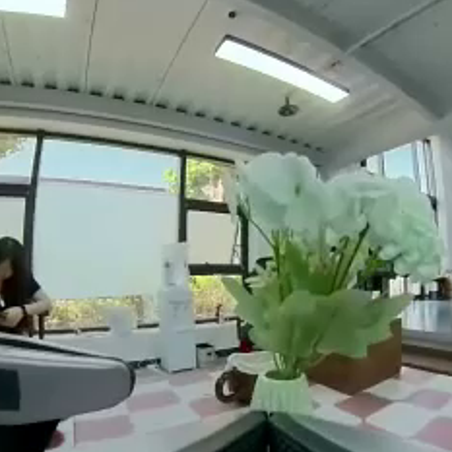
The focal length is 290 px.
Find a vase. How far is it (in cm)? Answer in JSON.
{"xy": [274, 394], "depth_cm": 20.5}
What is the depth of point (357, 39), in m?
1.999
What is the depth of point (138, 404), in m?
0.416
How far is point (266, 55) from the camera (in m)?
1.784
